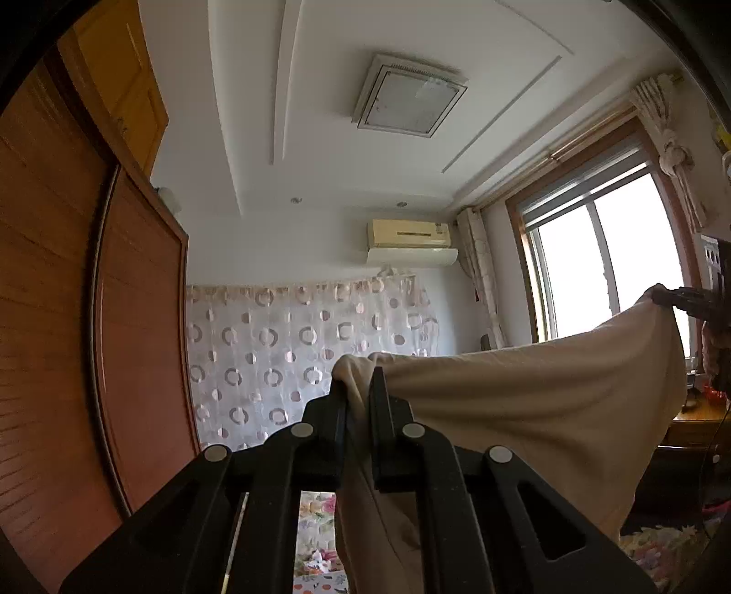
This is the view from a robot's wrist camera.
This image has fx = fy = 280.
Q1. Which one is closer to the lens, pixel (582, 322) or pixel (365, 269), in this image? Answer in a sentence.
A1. Pixel (582, 322) is the nearer one.

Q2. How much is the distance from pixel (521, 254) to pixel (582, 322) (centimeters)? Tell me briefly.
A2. roughly 75 cm

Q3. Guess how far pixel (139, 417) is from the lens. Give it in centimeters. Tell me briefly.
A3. Approximately 59 cm.

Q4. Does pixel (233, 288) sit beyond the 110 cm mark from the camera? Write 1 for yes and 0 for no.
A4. 1

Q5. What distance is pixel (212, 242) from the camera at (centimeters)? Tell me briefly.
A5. Roughly 206 cm.

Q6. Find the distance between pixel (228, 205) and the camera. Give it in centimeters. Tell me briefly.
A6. Depth: 204 cm.

